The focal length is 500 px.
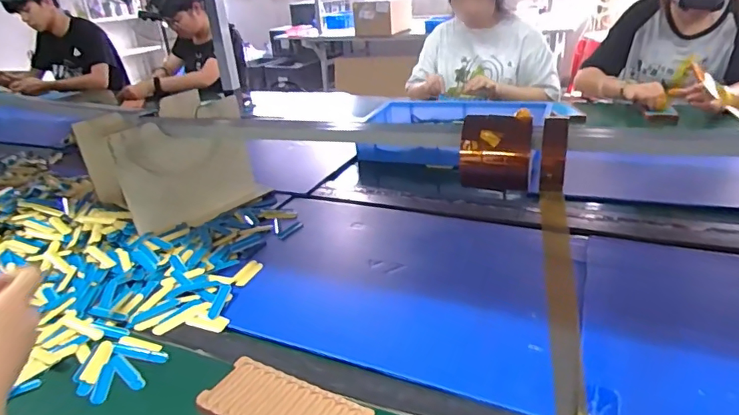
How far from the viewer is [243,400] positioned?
1.704 ft

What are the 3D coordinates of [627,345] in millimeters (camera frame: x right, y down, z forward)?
(289, 154, 563)

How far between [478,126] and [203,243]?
49.9 cm

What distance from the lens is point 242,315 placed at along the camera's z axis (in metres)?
0.688

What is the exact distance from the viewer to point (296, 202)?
3.387ft

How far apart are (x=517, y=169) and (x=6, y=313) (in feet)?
1.927

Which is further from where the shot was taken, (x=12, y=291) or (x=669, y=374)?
(x=669, y=374)

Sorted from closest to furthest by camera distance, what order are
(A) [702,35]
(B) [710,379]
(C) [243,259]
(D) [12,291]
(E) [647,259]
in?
(D) [12,291] → (B) [710,379] → (E) [647,259] → (C) [243,259] → (A) [702,35]

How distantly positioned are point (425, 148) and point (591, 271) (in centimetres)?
52.9

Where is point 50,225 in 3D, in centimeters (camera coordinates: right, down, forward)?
(-60.9, 3.5, 96.1)

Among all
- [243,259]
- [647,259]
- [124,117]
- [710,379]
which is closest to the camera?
[710,379]

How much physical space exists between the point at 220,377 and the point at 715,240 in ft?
2.377

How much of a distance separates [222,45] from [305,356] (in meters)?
1.381

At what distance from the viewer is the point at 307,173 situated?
1.457m

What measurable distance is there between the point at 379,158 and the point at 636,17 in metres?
1.019

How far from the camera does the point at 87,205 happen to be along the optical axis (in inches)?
40.43

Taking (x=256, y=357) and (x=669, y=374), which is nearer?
(x=669, y=374)

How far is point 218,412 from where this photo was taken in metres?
0.512

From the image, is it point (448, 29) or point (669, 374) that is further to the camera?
point (448, 29)

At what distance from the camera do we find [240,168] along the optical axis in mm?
1029

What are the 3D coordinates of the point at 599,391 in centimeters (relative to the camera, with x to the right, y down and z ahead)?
(22.6, 18.2, 49.6)

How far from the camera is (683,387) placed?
1.638 ft

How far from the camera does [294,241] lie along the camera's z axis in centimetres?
87.2
